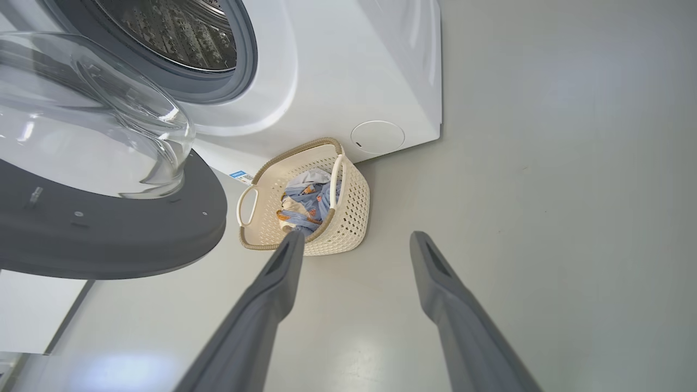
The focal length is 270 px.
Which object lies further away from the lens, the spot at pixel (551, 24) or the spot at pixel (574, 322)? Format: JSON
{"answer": "spot at pixel (551, 24)"}
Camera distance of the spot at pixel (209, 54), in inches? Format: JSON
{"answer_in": 21.3}
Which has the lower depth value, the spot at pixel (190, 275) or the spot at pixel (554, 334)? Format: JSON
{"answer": "spot at pixel (554, 334)"}
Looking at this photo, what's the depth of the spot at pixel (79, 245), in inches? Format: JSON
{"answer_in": 9.8}
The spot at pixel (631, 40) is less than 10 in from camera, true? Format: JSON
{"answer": false}
